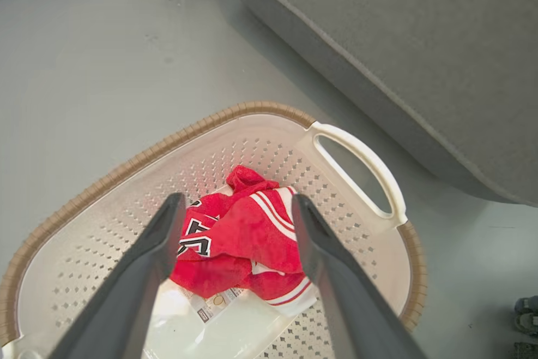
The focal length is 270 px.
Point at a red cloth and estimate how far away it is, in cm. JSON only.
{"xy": [238, 249], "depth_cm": 28.5}
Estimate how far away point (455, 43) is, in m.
0.236
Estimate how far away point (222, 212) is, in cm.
32.4
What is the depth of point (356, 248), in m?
0.285
